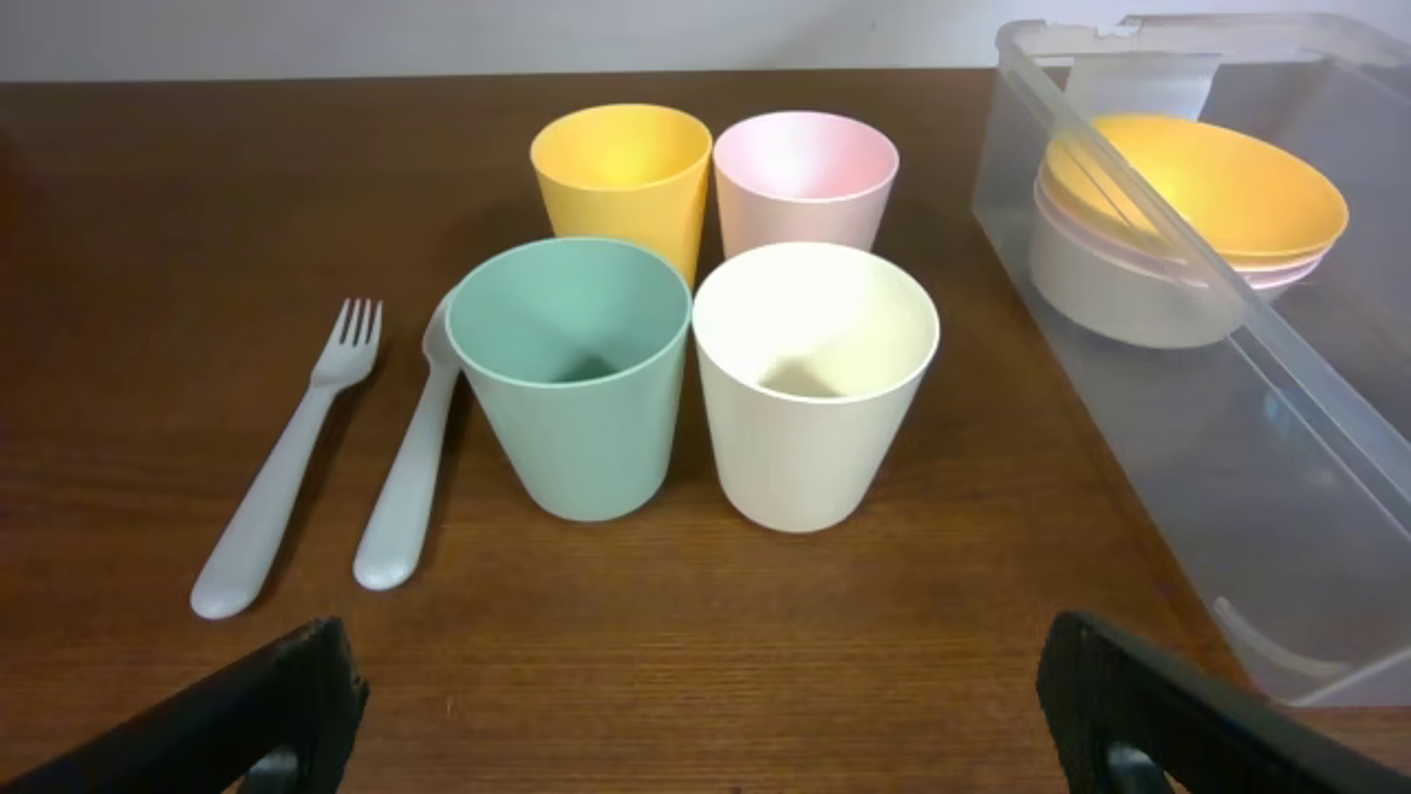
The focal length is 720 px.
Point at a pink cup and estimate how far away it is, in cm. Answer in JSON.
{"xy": [805, 164], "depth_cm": 33.2}
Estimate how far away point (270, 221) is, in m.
0.423
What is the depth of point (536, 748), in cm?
21.6
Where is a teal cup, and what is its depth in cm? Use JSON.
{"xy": [569, 309], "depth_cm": 27.0}
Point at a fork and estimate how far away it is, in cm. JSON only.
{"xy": [243, 559], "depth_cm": 25.2}
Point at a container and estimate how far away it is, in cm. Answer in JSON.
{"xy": [1251, 422], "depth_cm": 21.0}
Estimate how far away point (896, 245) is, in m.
0.399
